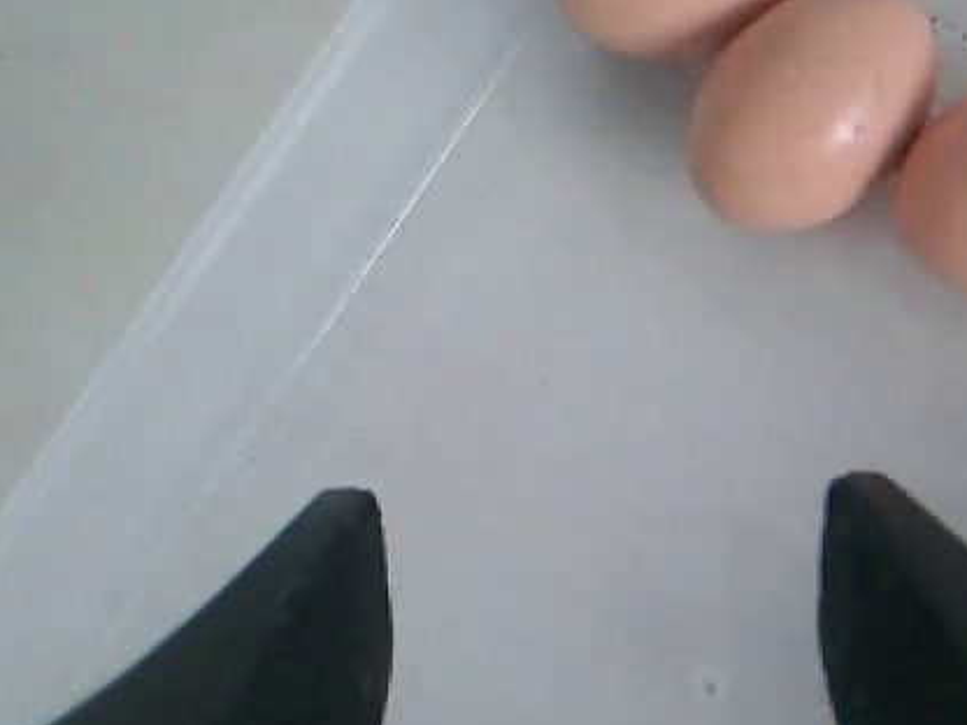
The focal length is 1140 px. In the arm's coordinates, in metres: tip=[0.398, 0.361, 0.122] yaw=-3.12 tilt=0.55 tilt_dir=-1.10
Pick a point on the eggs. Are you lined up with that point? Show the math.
Eggs: at (812, 110)
Spot straight below the gripper: (747, 480)
Gap right in the picture: about 0.018 m
Gap up in the picture: about 0.073 m
Picture right, in the arm's axes = (cos(yaw), sin(yaw)) = (cos(-3.12), sin(-3.12)) = (-1.000, -0.022)
Picture up, in the arm's axes = (-sin(yaw), cos(yaw)) = (0.022, -1.000)
Move = gap right * picture right + gap up * picture up = 0.018 * (-1.000, -0.022) + 0.073 * (0.022, -1.000) = (-0.016, -0.073) m
New position = tip + move = (0.398, 0.361) + (-0.016, -0.073) = (0.382, 0.288) m
Distance to move = sqrt((-0.016)^2 + (-0.073)^2) = 0.075 m
Lined up (within 0.02 m)? 0.075 >= 0.02, so no
